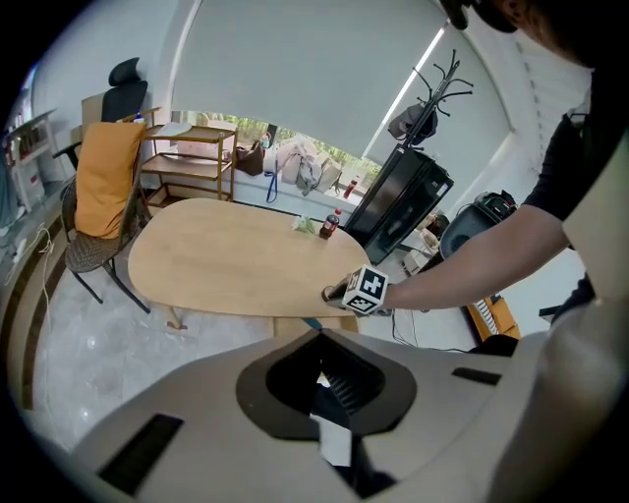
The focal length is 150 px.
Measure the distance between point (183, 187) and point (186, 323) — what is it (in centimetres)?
107.9

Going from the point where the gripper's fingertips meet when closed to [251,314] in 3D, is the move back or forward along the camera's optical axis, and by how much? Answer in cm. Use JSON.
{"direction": "forward", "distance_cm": 26.2}

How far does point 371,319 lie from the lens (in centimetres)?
106.2

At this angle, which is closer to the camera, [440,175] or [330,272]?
[330,272]

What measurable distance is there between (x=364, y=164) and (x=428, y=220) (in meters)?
1.184

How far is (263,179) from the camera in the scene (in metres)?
1.073

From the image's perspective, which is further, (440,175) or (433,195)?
(433,195)

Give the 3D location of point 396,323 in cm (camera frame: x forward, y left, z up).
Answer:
(112.1, -69.6, -61.3)

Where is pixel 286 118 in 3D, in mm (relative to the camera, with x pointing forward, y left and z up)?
(905, 227, 1043)

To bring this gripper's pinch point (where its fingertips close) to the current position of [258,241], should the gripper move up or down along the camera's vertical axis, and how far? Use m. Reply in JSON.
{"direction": "up", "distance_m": 0.099}

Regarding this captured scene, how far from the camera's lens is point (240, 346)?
2.085ft

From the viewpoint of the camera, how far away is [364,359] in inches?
2.51

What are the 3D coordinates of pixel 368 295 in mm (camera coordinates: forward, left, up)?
(282, -104, -85)

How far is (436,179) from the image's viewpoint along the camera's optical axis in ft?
2.625

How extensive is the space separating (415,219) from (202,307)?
140.6 cm

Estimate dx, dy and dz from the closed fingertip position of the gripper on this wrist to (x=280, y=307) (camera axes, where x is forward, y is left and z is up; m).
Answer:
(0.310, 0.113, -0.111)

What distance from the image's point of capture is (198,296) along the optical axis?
33.6cm

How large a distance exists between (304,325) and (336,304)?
0.202 metres

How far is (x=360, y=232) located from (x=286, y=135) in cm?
103.1

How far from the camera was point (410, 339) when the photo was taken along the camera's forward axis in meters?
1.060

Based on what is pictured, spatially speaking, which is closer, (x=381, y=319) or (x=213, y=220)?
(x=213, y=220)

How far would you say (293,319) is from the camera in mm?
519

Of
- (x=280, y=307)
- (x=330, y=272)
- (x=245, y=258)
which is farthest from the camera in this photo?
(x=330, y=272)

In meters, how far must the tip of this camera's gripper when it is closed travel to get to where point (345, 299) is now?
0.224

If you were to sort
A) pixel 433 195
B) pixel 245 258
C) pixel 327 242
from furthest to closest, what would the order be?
pixel 433 195 > pixel 327 242 > pixel 245 258

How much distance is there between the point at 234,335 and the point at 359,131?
1.699 meters

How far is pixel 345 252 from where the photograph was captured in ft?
2.337
